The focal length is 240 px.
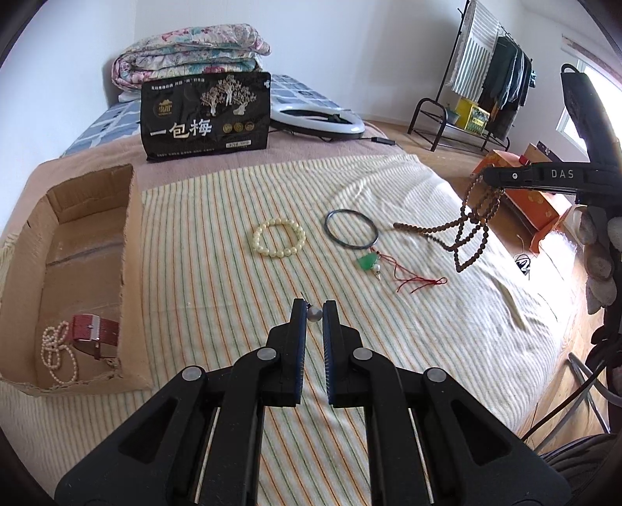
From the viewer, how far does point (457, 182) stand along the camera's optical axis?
1.314 metres

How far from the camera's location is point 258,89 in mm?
347

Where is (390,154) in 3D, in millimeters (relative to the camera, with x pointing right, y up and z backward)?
(181, 223, -499)

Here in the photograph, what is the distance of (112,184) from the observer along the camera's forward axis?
22.5 cm

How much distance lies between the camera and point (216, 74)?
0.298 m

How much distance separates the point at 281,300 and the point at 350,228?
13.4 centimetres

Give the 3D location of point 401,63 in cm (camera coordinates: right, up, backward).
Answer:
(75.1, 155.3, -143.6)

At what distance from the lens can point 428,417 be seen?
54 millimetres

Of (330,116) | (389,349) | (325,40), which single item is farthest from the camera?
(325,40)

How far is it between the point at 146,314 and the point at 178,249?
81mm

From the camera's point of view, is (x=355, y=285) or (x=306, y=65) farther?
(x=306, y=65)

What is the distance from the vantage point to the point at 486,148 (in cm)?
229.9

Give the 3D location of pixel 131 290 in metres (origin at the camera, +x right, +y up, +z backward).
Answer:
(-0.142, -0.031, -0.151)

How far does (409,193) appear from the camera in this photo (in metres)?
0.387

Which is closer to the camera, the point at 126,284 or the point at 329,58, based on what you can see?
the point at 126,284

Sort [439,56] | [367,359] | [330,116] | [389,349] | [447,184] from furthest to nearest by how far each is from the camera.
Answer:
1. [439,56]
2. [330,116]
3. [447,184]
4. [389,349]
5. [367,359]

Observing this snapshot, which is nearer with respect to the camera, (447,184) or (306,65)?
(447,184)

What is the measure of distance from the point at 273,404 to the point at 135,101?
1183 mm

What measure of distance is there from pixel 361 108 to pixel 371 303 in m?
1.959

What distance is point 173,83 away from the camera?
27.9cm

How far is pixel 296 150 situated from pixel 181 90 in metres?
0.248

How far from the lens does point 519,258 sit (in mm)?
894

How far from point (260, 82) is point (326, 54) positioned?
1.440m
